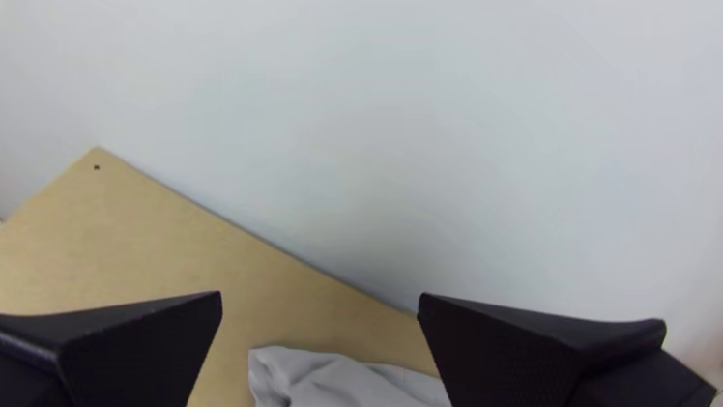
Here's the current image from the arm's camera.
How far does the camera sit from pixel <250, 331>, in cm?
Approximately 24.8 cm
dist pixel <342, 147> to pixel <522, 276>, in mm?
Approximately 260 mm
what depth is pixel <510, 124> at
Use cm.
Approximately 25.8 cm
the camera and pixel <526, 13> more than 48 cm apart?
No
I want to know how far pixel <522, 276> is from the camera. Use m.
Approximately 0.358 m
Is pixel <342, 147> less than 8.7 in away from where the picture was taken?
No
